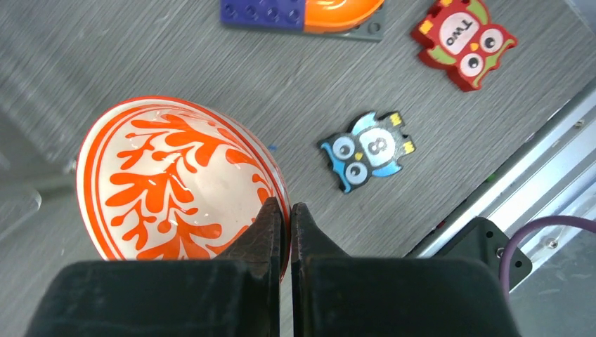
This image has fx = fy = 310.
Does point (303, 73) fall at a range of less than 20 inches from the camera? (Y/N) Y
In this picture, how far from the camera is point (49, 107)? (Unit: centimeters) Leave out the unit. 25
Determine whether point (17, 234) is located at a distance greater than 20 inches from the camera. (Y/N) N
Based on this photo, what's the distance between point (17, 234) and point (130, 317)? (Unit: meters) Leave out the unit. 0.34
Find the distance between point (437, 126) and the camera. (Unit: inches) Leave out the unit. 10
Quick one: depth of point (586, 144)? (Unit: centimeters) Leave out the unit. 26
